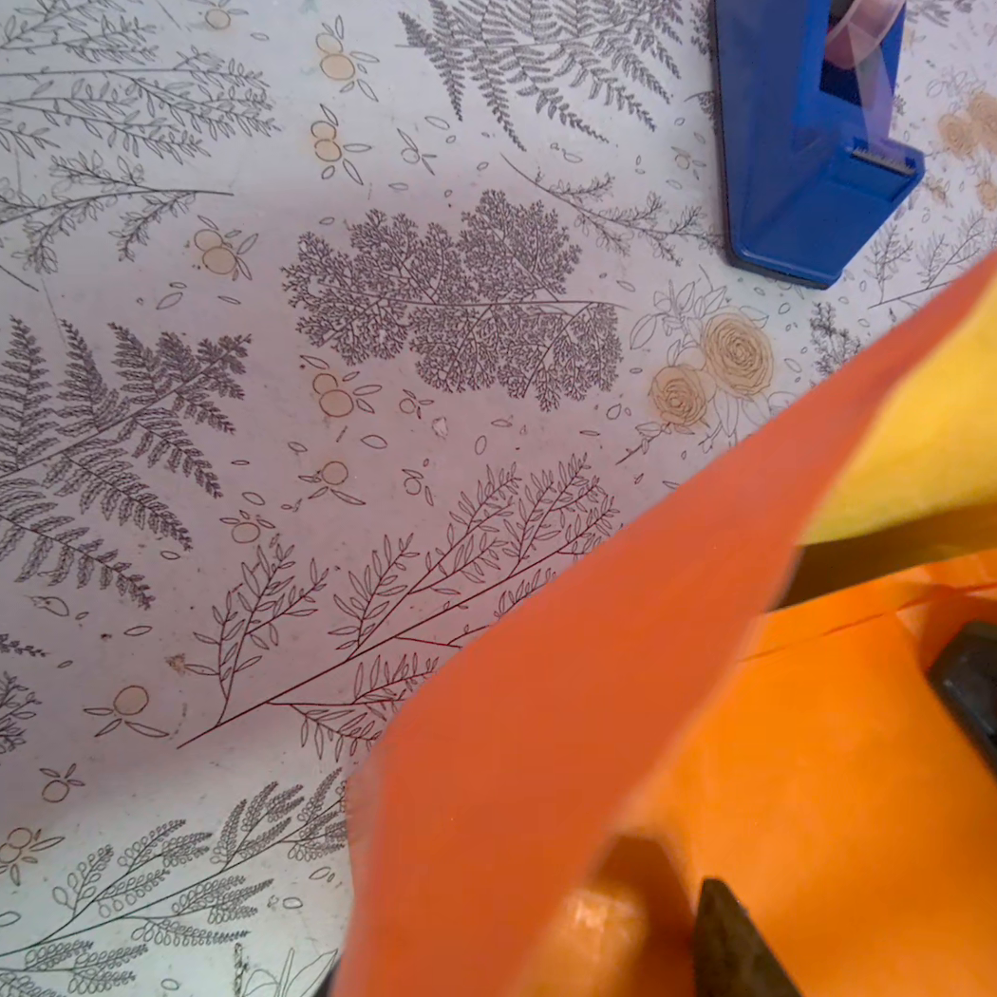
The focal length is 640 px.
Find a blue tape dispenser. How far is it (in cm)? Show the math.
Location: (821, 176)
Opposite edges: (720, 123), (892, 114)
Apparent span = √((892 - 720)² + (123 - 114)²) = 172 px
True span ≈ 7.5 cm
Distance = focal length × true span / apparent span = 640 × 7.5 / 172 = 27.9 cm
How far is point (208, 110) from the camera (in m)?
0.232
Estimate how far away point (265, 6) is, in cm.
24.8
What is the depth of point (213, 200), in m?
0.226
